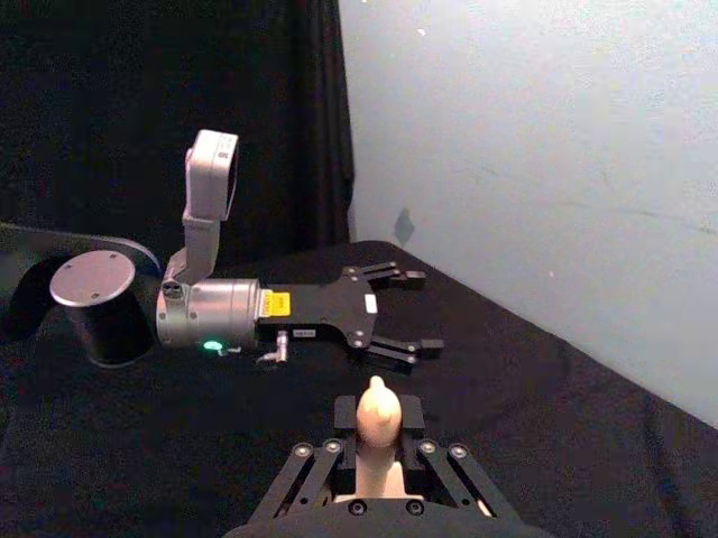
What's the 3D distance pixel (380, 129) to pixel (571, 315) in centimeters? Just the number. 48.7
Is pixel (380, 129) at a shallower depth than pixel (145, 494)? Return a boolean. False
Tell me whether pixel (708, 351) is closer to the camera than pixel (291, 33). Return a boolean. True
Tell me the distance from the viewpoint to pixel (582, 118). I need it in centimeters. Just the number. 46.3
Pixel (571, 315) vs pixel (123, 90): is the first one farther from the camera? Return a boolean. False
